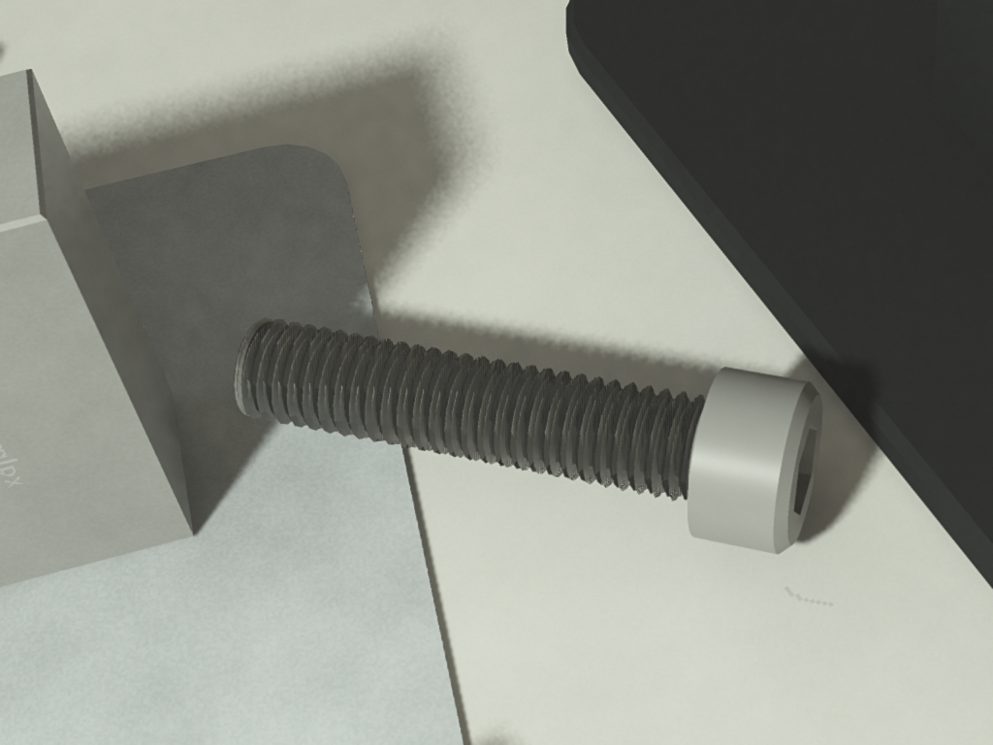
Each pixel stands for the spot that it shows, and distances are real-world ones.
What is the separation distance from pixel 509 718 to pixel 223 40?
0.198 m

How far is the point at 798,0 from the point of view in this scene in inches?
16.72

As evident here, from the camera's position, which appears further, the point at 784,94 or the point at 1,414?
the point at 784,94

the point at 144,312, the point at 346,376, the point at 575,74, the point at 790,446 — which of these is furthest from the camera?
the point at 575,74

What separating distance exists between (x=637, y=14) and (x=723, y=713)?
0.171 m

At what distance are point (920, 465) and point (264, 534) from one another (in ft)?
0.402

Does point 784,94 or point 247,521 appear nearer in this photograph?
point 247,521

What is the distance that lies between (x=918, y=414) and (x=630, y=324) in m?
0.064

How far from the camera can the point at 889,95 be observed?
15.85 inches

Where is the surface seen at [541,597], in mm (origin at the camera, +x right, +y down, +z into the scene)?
(8, 41, 349)

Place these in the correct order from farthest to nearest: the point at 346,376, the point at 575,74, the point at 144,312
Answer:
the point at 575,74 > the point at 144,312 > the point at 346,376

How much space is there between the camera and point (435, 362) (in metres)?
0.354

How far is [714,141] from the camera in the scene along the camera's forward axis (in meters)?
0.401

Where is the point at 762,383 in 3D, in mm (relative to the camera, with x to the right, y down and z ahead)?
(46, 2, 333)

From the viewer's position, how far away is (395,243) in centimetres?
40.9

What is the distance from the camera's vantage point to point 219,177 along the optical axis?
16.78 inches

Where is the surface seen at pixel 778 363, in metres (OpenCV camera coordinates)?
(0.055, -0.002, 0.375)

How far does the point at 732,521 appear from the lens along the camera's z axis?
1.081 ft

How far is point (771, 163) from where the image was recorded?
395 millimetres

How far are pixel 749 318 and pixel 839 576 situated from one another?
0.063m

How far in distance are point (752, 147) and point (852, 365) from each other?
6.1 centimetres

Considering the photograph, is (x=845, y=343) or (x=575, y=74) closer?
(x=845, y=343)

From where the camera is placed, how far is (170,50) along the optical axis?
0.458 meters
